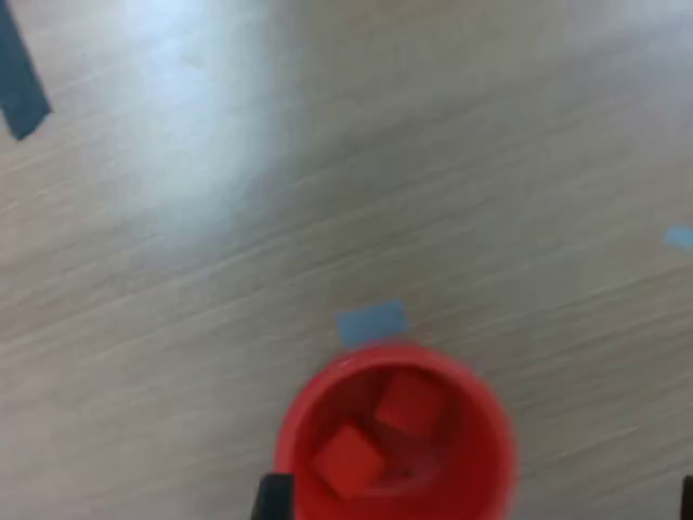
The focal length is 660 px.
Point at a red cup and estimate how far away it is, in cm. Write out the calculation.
Location: (492, 432)
Edges: (280, 430), (509, 430)
Span in the image = 509 - 280 = 229 px
Physical span ≈ 9.0 cm
Depth = focal length * physical span / span in the image = 660 * 9.0 / 229 = 25.9 cm
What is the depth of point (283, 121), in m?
0.322
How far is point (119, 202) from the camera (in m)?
0.325
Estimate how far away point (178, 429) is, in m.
0.336
